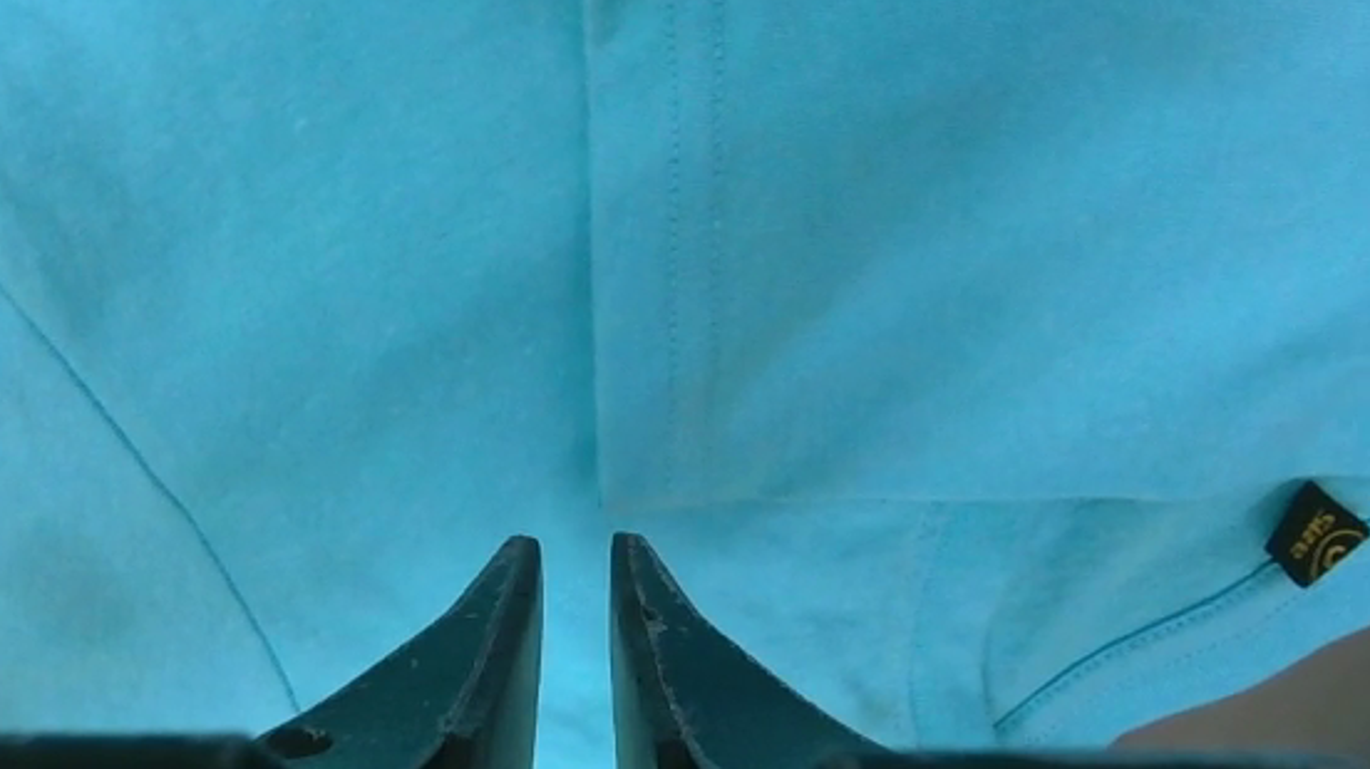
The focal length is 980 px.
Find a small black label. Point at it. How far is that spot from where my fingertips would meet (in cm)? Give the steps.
Where the fingertips would meet: at (573, 557), depth ≈ 14.9 cm
Small black label: at (1316, 532), depth ≈ 17.6 cm
Forward = object depth − fingertip depth = 17.6 − 14.9 = 2.7 cm
Right of the fingertips ≈ 13.5 cm
Down from the fingertips ≈ -0.1 cm
Distance = √(forward² + right² + down²) = √(2.7² + 13.5² + (-0.1)²) = 13.8 cm
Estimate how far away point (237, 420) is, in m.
0.156
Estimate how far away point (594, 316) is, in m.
0.152
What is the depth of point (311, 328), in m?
0.151
